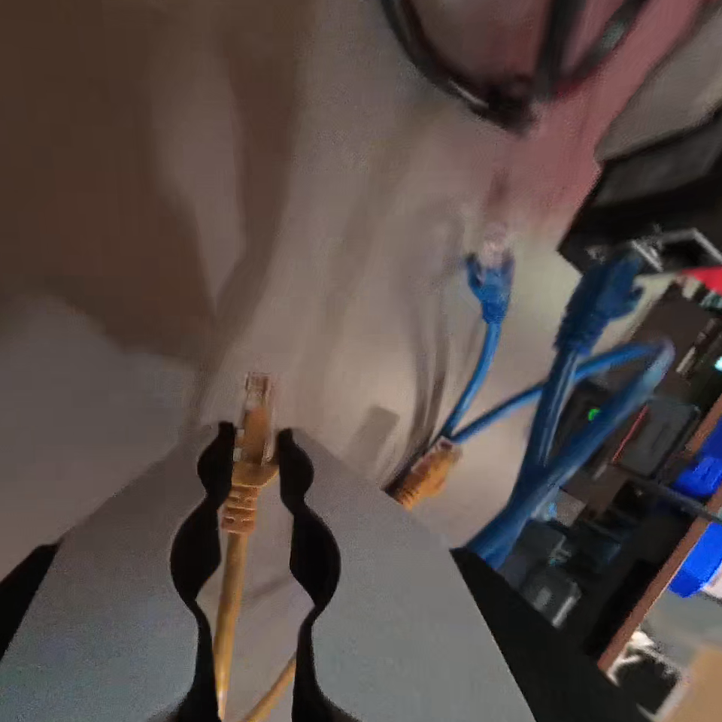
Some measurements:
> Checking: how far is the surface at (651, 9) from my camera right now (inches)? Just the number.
11.5
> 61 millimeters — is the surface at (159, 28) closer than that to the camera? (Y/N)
N
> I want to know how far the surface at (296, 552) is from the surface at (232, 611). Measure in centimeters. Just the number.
6.4
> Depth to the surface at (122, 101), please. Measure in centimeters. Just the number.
11.0
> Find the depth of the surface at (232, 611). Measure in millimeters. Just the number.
152
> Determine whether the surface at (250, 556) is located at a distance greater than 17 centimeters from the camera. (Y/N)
Y
